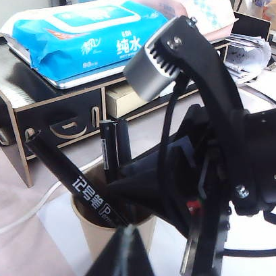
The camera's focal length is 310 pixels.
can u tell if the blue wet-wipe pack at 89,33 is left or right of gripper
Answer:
Left.
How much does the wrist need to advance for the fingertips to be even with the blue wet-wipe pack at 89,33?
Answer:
29.2 centimetres.
